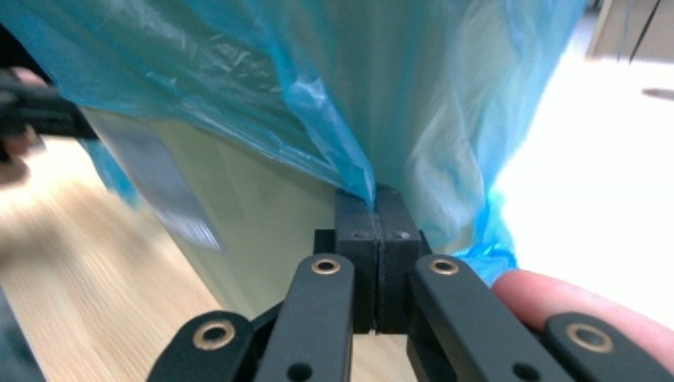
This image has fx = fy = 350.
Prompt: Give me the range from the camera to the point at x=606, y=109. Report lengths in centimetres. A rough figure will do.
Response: It's roughly 35 centimetres from the lens.

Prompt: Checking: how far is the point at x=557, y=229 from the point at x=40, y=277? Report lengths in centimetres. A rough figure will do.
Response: Roughly 36 centimetres in a straight line.

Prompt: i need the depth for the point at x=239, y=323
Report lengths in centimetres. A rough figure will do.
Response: 6 centimetres from the camera.

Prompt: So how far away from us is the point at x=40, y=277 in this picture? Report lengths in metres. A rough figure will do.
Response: Roughly 0.24 metres.

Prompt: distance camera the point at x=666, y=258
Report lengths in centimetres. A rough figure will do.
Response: About 20 centimetres from the camera.

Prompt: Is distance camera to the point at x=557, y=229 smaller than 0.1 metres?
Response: No

